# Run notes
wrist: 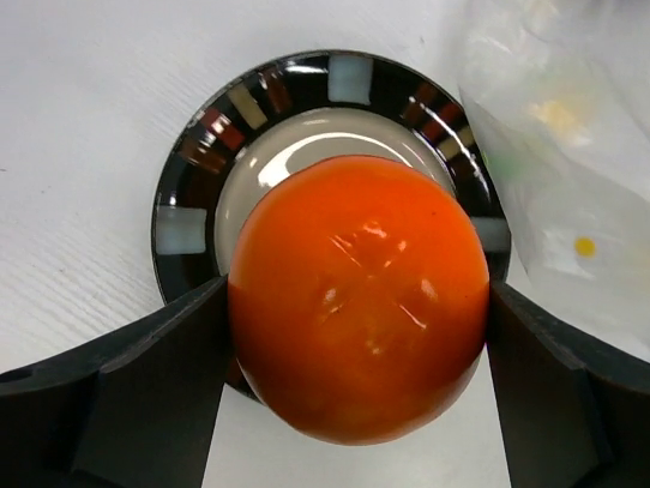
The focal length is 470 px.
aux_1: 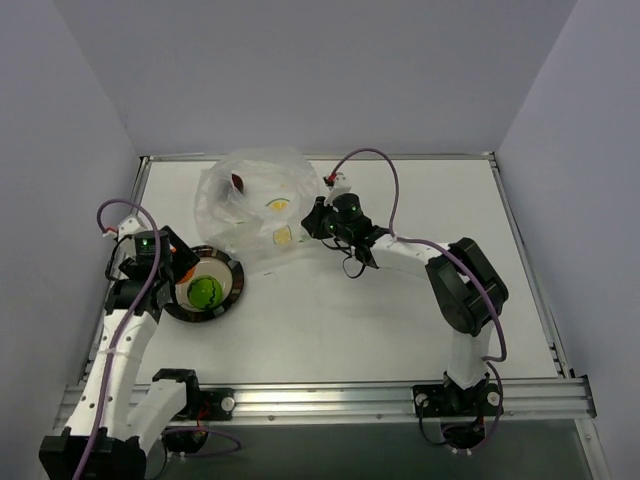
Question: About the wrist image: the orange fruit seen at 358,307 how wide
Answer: Roughly 7.0 cm.

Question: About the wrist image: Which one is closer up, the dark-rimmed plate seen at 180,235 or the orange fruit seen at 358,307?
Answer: The orange fruit.

